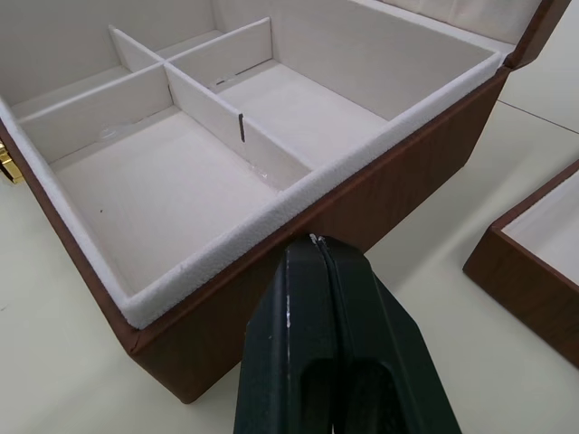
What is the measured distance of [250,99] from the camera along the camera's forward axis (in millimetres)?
212

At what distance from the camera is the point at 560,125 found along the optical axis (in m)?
0.201

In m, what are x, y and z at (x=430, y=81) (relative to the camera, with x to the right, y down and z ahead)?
(0.067, -0.064, 0.166)

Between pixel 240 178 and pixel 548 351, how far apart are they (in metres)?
0.140

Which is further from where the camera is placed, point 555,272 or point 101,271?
point 555,272

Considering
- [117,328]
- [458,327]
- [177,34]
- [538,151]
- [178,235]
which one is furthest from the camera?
[177,34]

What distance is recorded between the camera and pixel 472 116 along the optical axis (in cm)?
14.2

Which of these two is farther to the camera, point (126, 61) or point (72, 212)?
point (126, 61)

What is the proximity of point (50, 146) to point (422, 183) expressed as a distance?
180 millimetres

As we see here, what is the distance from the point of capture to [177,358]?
0.297ft

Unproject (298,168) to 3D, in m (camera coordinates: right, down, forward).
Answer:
(0.004, -0.020, 0.149)

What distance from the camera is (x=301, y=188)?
94 mm

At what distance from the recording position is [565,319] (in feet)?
0.377

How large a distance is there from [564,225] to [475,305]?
0.163 ft

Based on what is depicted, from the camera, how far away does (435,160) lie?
0.465 ft

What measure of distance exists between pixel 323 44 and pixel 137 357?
0.188 m

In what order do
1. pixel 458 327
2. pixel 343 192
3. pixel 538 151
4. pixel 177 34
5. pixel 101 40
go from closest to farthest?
pixel 343 192
pixel 458 327
pixel 538 151
pixel 101 40
pixel 177 34

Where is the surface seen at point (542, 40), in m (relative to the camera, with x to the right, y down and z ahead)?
(0.105, -0.073, 0.143)

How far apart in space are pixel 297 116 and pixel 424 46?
0.242ft

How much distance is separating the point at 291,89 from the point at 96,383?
0.180m

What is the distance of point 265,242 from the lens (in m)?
0.092

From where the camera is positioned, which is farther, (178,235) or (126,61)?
(126,61)

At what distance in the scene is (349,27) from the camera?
18.4 cm
